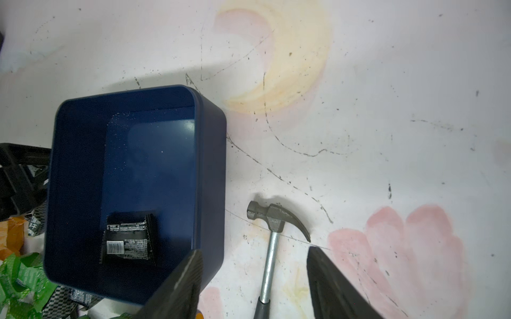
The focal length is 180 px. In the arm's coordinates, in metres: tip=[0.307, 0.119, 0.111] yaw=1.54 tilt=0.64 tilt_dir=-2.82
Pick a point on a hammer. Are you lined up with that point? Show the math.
Hammer: pixel (274, 214)
Going straight down, the gripper lands at: (275, 223)
Offset right in the picture ≈ -0.001 m
Offset up in the picture ≈ 0.009 m
Picture right, in the arm's axes = (cos(yaw), sin(yaw)) = (cos(1.54), sin(1.54)) = (0.031, 1.000)
Picture up, in the arm's axes = (-sin(yaw), cos(yaw)) = (-1.000, 0.031)
Move = offset right × picture right + offset up × picture up = -0.001 × (0.031, 1.000) + 0.009 × (-1.000, 0.031) = (-0.009, -0.001) m
New position = tip + move = (0.307, 0.119) + (-0.009, -0.001) = (0.298, 0.118) m
Distance to move = √((-0.009)² + (-0.001)²) = 0.009 m
Lined up (within 0.02 m)? 0.009 < 0.02, so yes
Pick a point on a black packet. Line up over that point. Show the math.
Black packet: pixel (128, 246)
Going straight down, the gripper lands at: (275, 223)
Offset right in the picture ≈ -0.174 m
Offset up in the picture ≈ -0.033 m
Picture right, in the arm's axes = (cos(yaw), sin(yaw)) = (cos(1.54), sin(1.54)) = (0.031, 1.000)
Picture up, in the arm's axes = (-sin(yaw), cos(yaw)) = (-1.000, 0.031)
Move = offset right × picture right + offset up × picture up = -0.174 × (0.031, 1.000) + (-0.033) × (-1.000, 0.031) = (0.028, -0.175) m
New position = tip + move = (0.307, 0.119) + (0.028, -0.175) = (0.335, -0.056) m
Distance to move = √(0.028² + (-0.175)²) = 0.177 m
Lined up before the move (within 0.02 m)? 0.177 ≥ 0.02, so no
